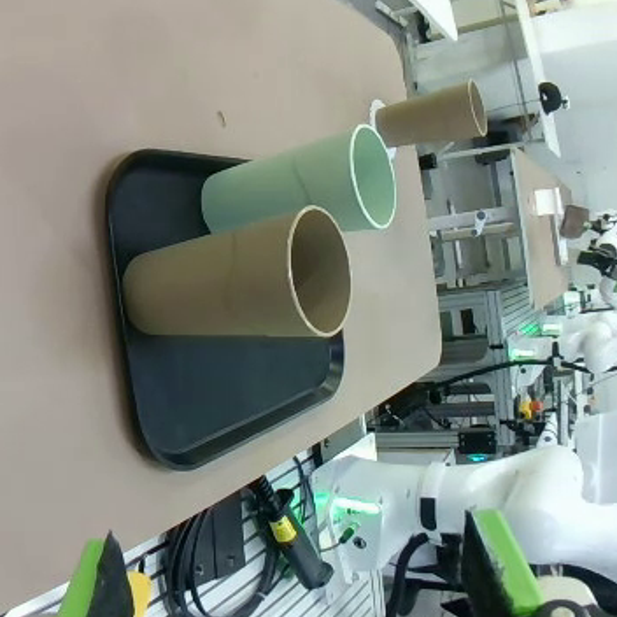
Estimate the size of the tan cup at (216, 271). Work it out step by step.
Physical size ≈ 16.7 cm
Endpoints: (127, 271), (349, 271)
Apparent size = 349 - 127 = 222 px
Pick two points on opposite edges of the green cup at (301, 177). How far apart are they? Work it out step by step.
Physical size ≈ 16.6 cm
Endpoints: (207, 179), (393, 177)
Apparent size = √((393 - 207)² + (179 - 177)²) = 186 px
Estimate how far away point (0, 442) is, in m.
0.376
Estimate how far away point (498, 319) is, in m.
2.289
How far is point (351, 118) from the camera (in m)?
0.868
